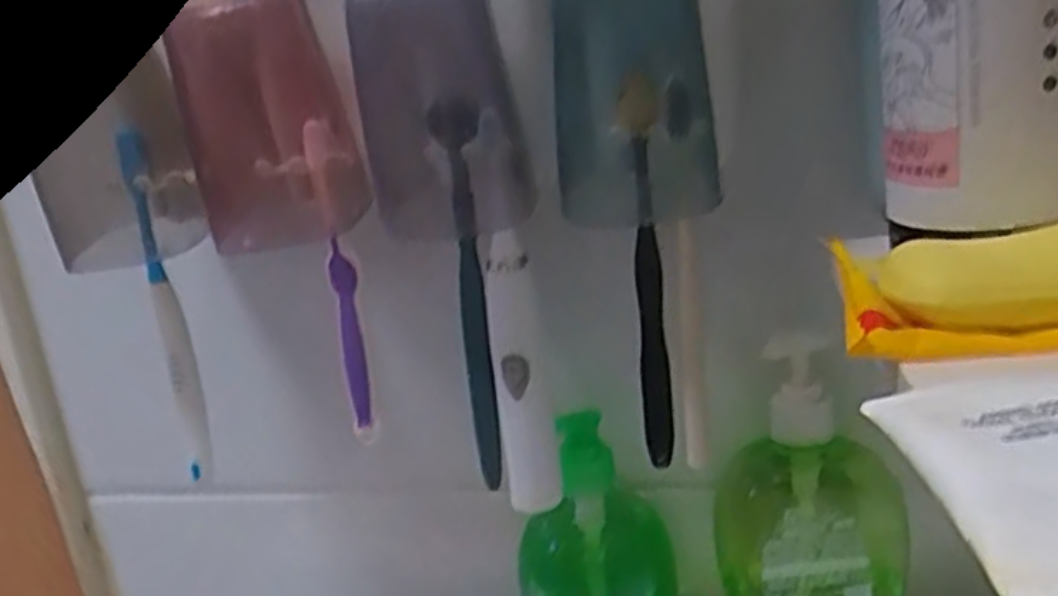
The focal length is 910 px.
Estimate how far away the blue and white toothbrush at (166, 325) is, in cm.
44.7
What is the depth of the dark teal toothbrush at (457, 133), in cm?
41.7
